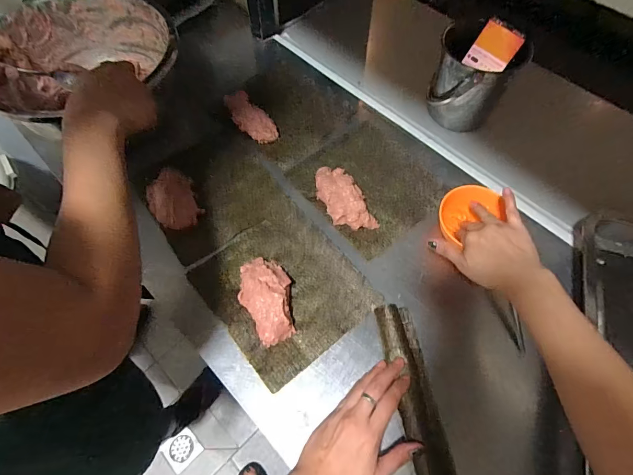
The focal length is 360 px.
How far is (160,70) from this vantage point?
1.784 ft

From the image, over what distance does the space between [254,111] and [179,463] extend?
1077mm

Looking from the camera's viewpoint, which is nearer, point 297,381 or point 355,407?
point 355,407

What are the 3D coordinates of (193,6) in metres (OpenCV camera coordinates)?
(-0.267, -0.500, 0.786)

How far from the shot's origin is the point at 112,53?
26.47 inches

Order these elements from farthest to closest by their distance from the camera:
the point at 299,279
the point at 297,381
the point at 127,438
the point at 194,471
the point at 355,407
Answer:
the point at 194,471 > the point at 127,438 > the point at 299,279 > the point at 297,381 > the point at 355,407

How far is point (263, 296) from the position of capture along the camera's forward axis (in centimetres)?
46.8

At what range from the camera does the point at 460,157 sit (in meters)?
0.622

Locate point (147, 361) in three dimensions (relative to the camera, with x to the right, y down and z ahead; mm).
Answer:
(-543, 397, 1167)

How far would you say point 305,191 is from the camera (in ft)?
1.888

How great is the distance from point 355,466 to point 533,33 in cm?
64.1

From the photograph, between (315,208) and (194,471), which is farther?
(194,471)

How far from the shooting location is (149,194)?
544mm

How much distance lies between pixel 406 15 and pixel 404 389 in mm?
834

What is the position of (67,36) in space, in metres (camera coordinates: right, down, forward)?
(-0.434, -0.349, 0.631)

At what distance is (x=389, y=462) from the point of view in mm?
380

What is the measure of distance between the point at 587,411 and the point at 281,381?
303 millimetres

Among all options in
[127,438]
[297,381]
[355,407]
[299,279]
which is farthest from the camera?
[127,438]

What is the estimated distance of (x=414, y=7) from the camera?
2.800ft

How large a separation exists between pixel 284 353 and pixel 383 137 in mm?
399

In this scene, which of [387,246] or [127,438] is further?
[127,438]

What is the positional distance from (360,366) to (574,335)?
9.12 inches

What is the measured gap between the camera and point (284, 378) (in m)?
0.443
